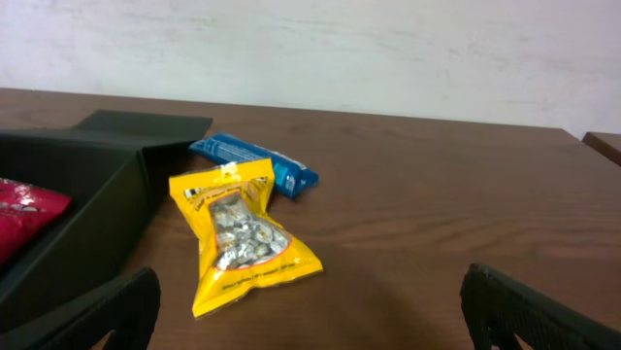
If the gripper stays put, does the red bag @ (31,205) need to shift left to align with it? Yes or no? No.
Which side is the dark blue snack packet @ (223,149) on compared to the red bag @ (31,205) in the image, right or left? Right.
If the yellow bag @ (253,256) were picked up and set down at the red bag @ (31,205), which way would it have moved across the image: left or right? Left.
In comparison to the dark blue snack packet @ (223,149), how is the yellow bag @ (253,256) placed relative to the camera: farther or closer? Closer.
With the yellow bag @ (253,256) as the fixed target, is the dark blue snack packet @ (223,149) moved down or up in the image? Down.
